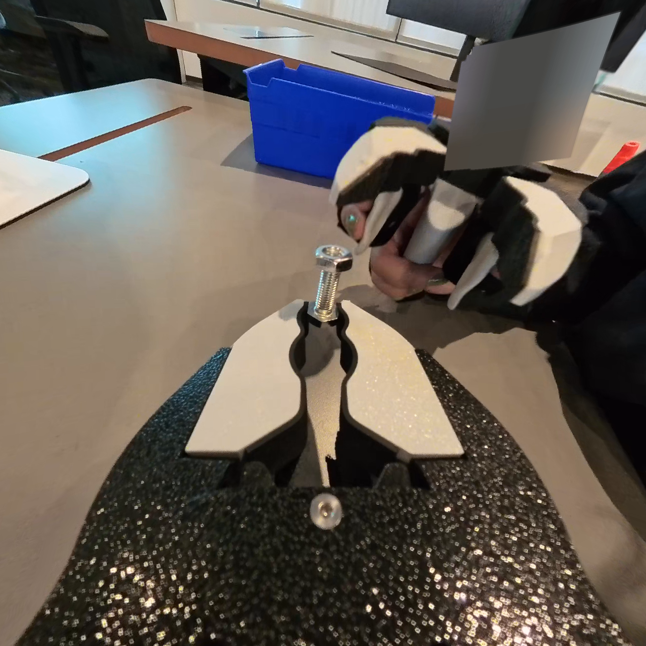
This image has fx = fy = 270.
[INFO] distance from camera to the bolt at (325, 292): 11cm
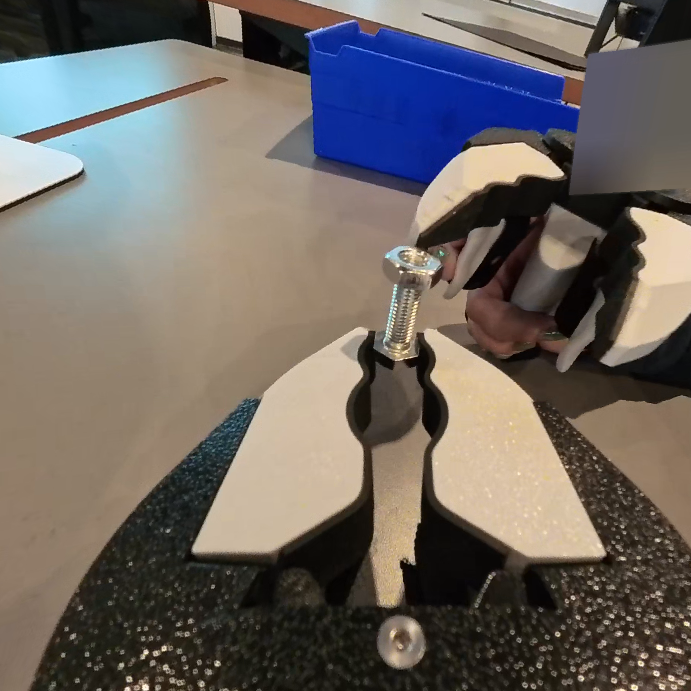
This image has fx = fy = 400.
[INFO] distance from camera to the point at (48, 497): 17cm
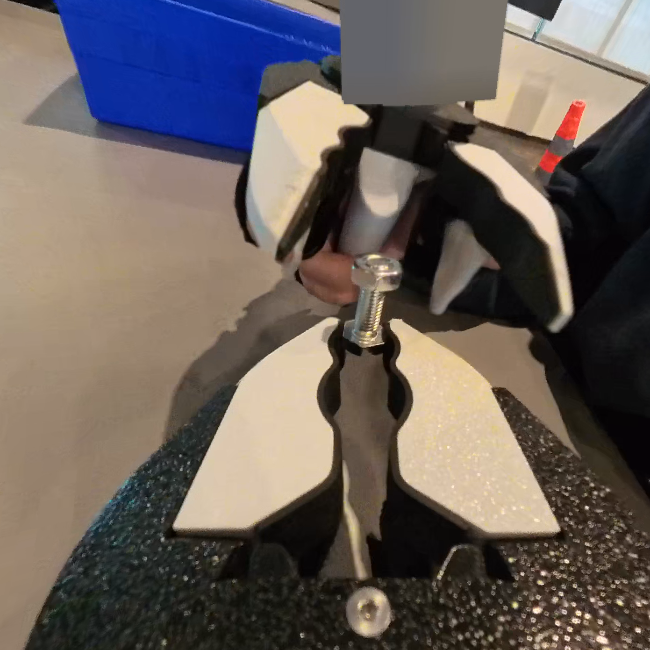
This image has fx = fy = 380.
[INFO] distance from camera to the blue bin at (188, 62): 35cm
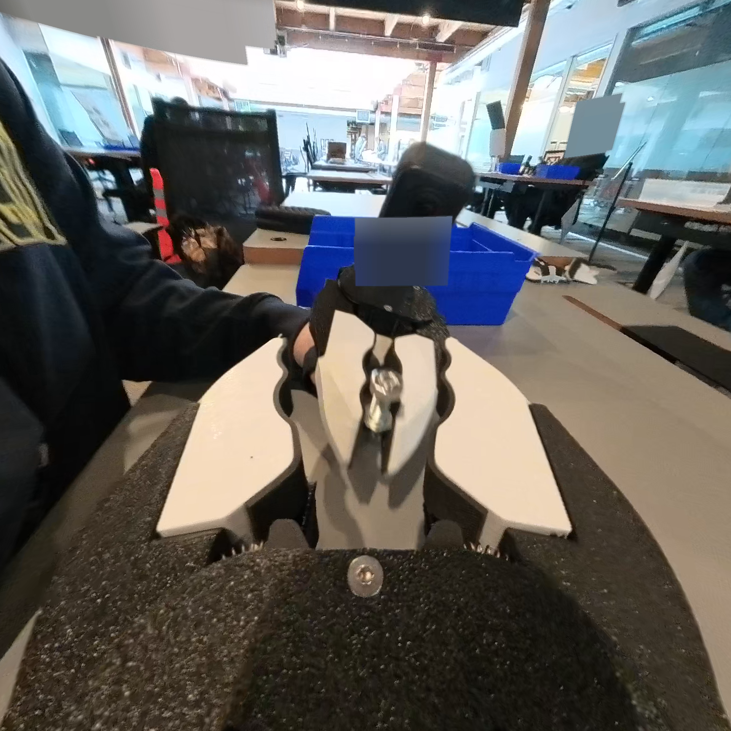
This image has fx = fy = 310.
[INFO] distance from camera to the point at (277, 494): 7cm
